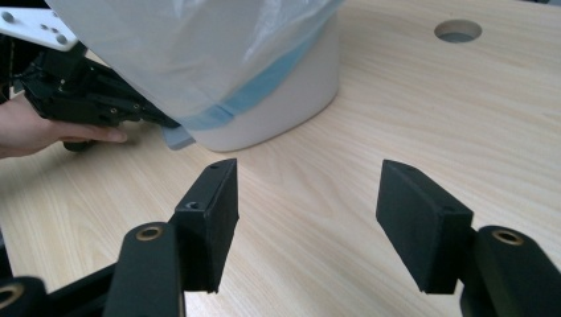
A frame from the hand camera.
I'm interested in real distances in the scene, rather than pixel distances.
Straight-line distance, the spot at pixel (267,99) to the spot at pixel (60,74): 18 cm.
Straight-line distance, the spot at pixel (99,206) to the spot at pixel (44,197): 8 cm.
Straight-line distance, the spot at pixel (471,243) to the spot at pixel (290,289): 16 cm.
